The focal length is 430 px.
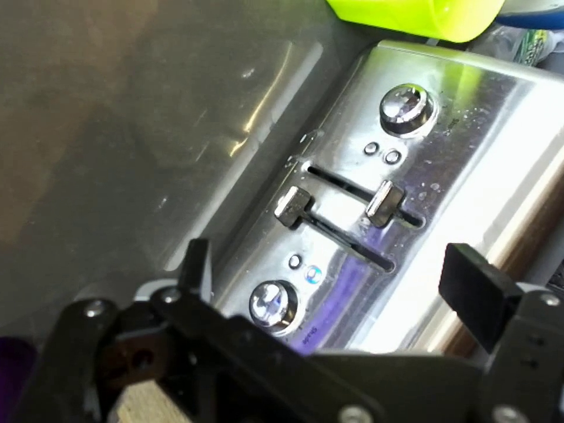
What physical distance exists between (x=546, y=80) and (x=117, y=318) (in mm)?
291

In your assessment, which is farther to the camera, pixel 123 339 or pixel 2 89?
pixel 2 89

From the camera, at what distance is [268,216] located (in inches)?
13.51

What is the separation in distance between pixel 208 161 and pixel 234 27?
106mm

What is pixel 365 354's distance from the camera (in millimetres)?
98

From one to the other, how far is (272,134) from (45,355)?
1.017 feet

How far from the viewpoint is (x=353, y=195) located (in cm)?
30.8

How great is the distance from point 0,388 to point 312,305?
0.214 m

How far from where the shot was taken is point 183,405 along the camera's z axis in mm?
105

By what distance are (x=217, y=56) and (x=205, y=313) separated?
269 mm

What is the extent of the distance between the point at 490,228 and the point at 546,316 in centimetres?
16.7

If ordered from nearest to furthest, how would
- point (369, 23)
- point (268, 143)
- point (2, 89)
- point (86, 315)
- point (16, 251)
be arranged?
point (86, 315)
point (2, 89)
point (16, 251)
point (369, 23)
point (268, 143)

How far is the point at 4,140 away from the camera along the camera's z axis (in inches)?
10.46

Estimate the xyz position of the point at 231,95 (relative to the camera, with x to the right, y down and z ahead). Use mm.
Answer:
(-41, -94, 348)

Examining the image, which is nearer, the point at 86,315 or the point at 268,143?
the point at 86,315

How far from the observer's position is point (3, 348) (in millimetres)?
303

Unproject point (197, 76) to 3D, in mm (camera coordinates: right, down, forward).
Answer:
(-65, -103, 326)

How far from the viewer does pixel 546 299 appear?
4.81 inches

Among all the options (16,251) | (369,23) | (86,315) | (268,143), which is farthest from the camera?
(268,143)

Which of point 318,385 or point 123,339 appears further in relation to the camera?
point 123,339

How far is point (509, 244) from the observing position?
0.270 metres

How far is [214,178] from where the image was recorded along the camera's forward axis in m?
0.365

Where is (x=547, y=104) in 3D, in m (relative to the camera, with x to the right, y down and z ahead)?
(0.161, -0.065, 0.276)
